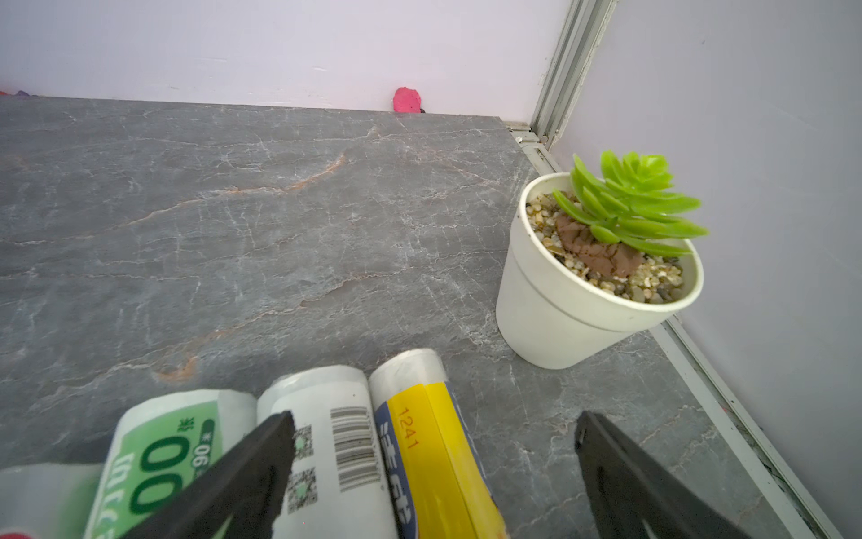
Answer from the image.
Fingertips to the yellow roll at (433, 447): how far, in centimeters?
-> 3.2 centimeters
